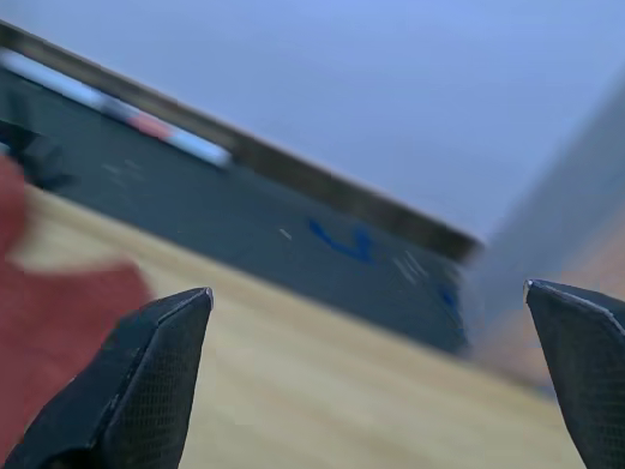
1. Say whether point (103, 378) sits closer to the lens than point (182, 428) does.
yes
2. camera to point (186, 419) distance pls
91 mm
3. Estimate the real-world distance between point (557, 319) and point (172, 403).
72 mm
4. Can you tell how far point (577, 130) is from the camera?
875 mm
